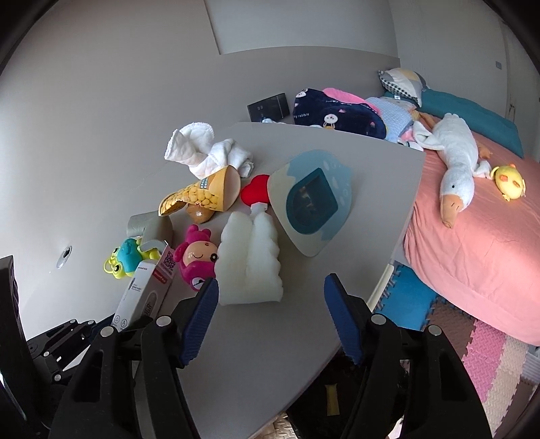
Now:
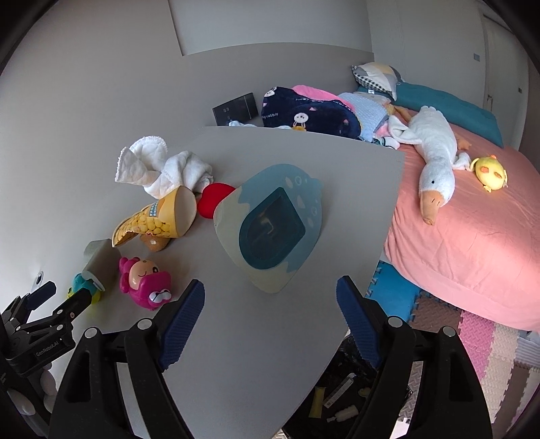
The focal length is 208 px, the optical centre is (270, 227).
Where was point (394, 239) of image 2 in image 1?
[414, 241]
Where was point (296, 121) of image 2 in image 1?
[326, 121]
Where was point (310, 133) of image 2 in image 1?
[340, 132]
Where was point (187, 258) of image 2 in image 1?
hidden
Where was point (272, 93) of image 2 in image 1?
[304, 94]
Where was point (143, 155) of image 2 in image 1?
[192, 139]
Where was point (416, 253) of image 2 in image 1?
[435, 257]
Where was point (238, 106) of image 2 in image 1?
[271, 105]
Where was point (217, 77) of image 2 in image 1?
[251, 76]
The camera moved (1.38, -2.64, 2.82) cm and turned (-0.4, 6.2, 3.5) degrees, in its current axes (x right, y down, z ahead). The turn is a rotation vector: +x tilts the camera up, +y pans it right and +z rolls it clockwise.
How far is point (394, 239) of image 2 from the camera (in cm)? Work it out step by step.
In image 1: (414, 241)
Lens distortion: too large to triangulate
Depth by eye: about 67.5 cm
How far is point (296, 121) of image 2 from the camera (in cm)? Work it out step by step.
In image 1: (326, 121)
Lens distortion: too large to triangulate
Depth by eye: about 50.5 cm
